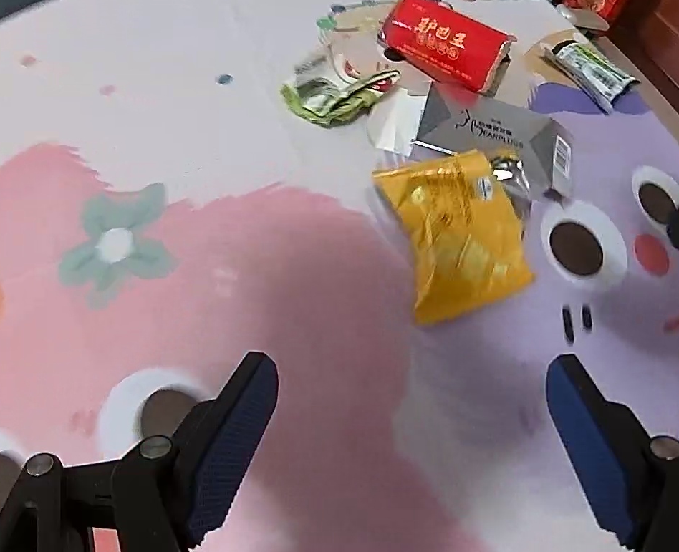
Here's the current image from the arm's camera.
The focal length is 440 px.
Pick the nearer of the spot at [614, 452] and the table near [154, 89].
The spot at [614, 452].
Check whether the distance from the camera to the spot at [415, 336] is below 100 mm.
No.
I'd like the distance from the camera to the spot at [433, 368].
207 mm.
i need the depth for the spot at [263, 281]
219 mm.
How far away from the viewer does the spot at [47, 285] sit?
206 mm.
Give the depth of the spot at [340, 272] relative to the camera.
224 mm.
